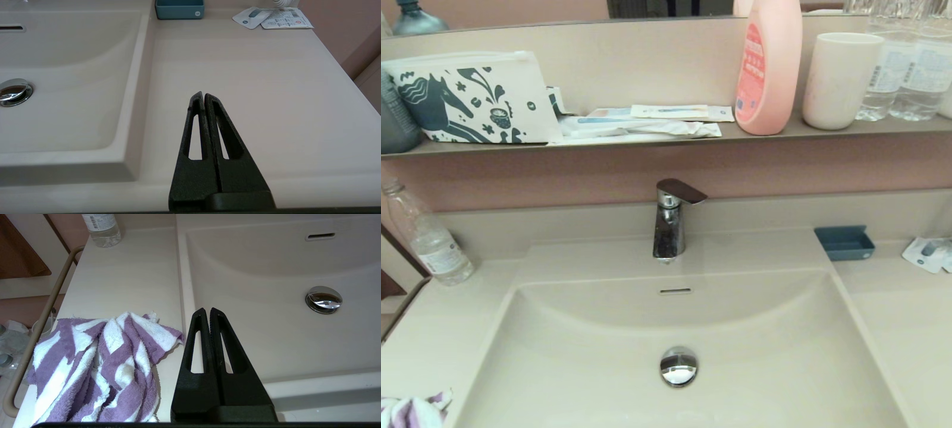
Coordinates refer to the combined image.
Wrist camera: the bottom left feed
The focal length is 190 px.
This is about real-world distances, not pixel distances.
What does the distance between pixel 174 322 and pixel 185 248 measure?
0.124 m

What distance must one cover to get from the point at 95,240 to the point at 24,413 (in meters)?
0.362

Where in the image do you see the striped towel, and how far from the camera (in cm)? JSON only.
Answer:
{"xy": [98, 365], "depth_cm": 24.5}

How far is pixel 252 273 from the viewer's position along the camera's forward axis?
17.66 inches

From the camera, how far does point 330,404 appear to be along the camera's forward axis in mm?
220

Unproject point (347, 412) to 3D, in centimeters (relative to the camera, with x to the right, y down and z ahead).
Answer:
(18.5, 10.4, 22.7)

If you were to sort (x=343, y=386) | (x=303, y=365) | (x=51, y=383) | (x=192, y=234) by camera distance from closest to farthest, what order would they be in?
(x=343, y=386), (x=51, y=383), (x=303, y=365), (x=192, y=234)

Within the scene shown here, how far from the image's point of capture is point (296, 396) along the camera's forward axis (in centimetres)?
19.1

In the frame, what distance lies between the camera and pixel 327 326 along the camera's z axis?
367mm

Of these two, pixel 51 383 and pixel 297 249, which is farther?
pixel 297 249

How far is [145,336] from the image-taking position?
26.8cm

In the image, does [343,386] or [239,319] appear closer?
[343,386]

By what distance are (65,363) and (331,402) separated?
0.321 m

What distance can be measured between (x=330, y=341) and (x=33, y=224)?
0.682 meters

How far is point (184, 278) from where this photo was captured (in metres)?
0.280

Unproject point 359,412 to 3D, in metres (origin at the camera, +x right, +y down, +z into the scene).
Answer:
(0.198, 0.105, 0.226)

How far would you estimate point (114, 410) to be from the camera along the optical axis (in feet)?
0.687

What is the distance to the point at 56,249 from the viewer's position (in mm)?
510
